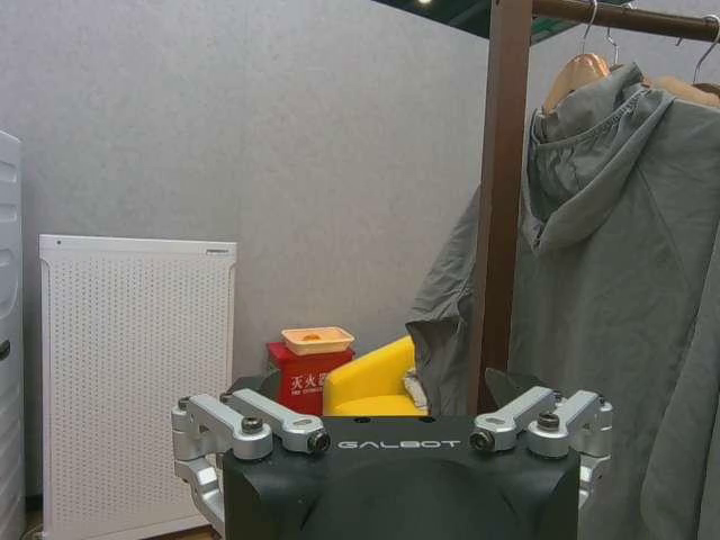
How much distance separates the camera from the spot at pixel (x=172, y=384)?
4.8 feet
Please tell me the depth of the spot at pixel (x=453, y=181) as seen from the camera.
7.8 feet
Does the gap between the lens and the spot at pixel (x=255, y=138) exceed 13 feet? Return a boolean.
False
